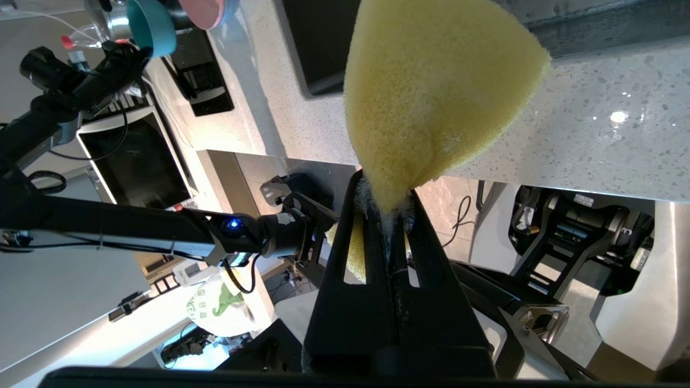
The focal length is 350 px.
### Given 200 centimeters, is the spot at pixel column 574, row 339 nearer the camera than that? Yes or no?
yes

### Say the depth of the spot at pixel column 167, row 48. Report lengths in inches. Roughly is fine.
29 inches

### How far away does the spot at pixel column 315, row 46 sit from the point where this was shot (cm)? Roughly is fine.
52 centimeters

